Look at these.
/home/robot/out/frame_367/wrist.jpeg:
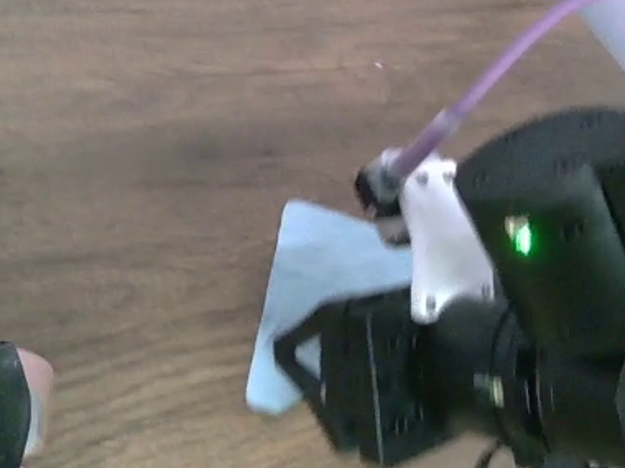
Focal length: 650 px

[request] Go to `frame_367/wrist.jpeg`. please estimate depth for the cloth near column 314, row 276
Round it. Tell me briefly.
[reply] 0.40 m.
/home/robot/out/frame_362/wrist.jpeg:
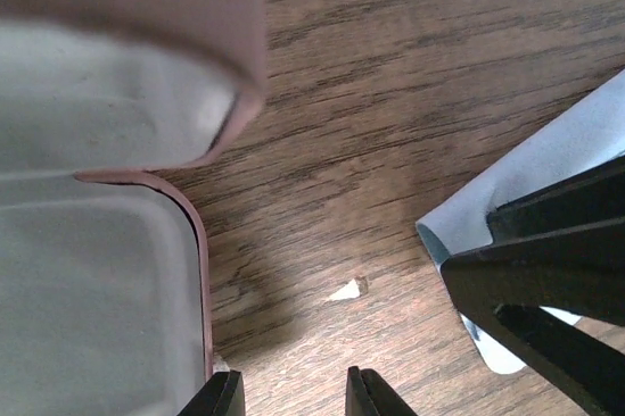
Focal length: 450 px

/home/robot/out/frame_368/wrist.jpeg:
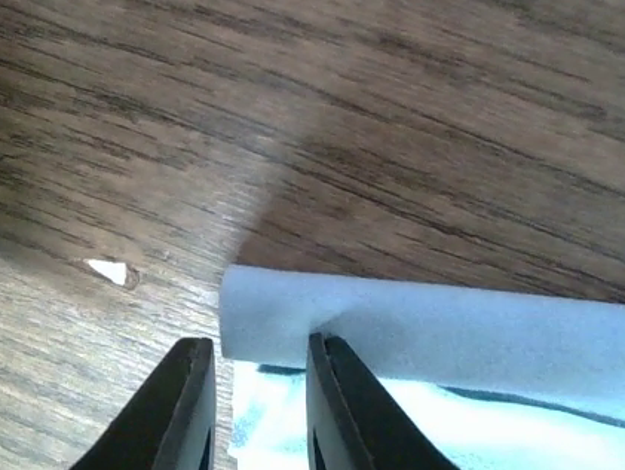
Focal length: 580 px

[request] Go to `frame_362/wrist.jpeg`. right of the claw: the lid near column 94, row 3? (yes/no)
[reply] No.
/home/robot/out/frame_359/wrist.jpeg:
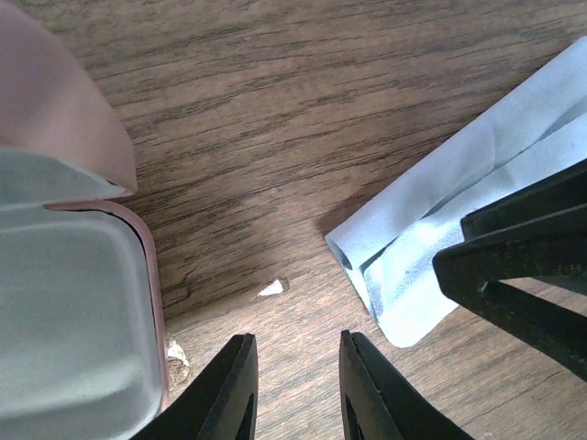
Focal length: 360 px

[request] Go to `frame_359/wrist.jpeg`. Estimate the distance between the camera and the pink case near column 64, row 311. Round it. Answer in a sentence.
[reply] The depth is 0.10 m.
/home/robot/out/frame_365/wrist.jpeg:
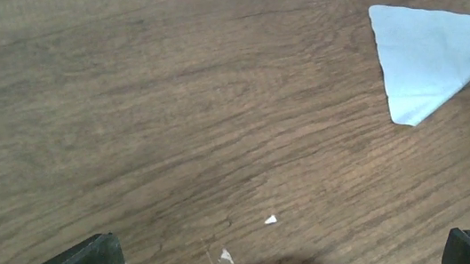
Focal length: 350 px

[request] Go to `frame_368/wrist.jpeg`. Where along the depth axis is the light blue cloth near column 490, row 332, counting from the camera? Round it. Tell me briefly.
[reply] Approximately 0.09 m.
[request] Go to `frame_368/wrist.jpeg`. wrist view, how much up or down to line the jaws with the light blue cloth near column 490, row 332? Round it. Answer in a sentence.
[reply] You need 0.01 m up.
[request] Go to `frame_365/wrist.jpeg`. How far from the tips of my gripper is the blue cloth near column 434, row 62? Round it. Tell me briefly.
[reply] 0.28 m.
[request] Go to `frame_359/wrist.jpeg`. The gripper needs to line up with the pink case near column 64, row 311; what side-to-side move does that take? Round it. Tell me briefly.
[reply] Best guess: 0.07 m to the left.
